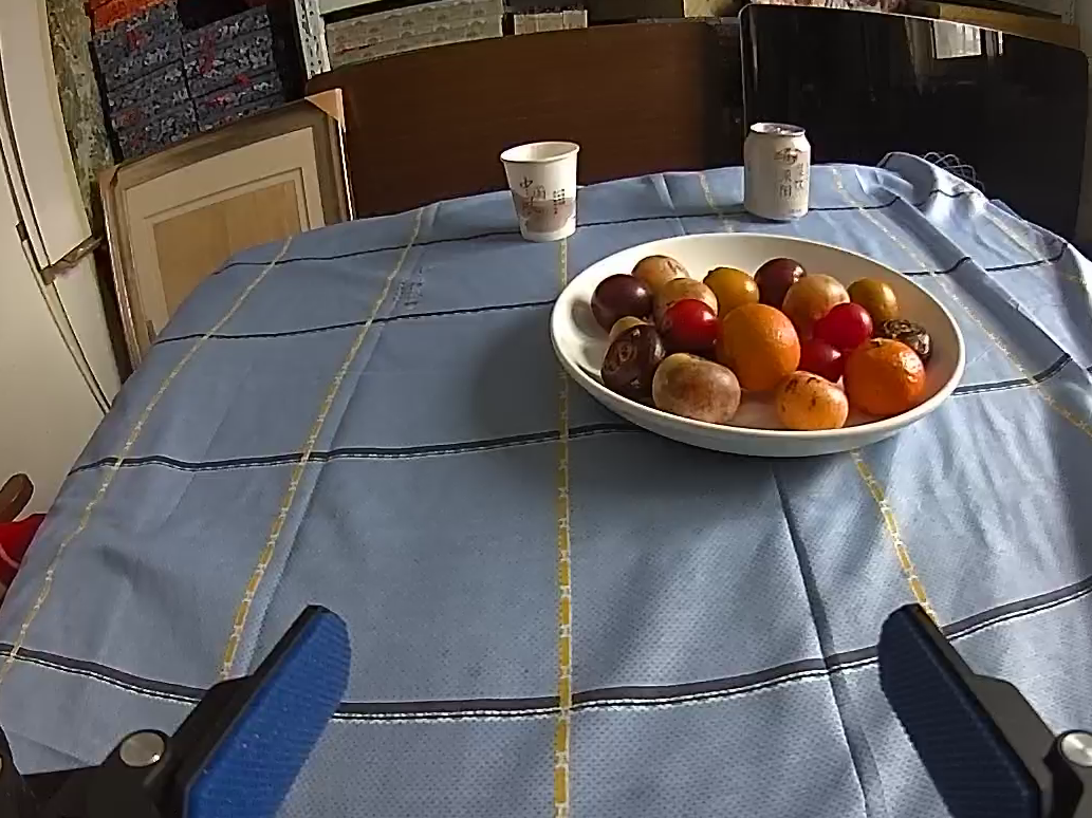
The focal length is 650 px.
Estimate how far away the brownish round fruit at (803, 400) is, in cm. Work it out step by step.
Physical span ≈ 3.6 cm
Opposite edges: (776, 400), (846, 400)
Apparent span = 846 - 776 = 70 px
Depth = focal length × physical span / apparent span = 650 × 3.6 / 70 = 33.4 cm
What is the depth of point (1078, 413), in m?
0.33
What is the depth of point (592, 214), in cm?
64.0
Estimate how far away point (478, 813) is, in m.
0.20
